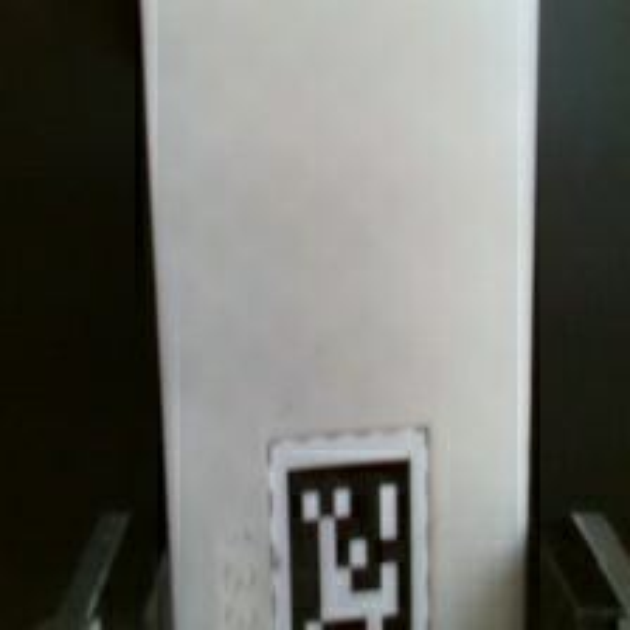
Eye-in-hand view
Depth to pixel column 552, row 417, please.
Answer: around 27.3cm
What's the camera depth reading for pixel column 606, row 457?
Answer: around 28.4cm
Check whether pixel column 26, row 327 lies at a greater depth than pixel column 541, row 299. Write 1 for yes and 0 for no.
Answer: 0
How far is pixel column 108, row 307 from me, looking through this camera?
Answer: around 21.9cm
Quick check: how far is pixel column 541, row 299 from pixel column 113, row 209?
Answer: around 23.6cm
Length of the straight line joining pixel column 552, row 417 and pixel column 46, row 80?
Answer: around 29.2cm
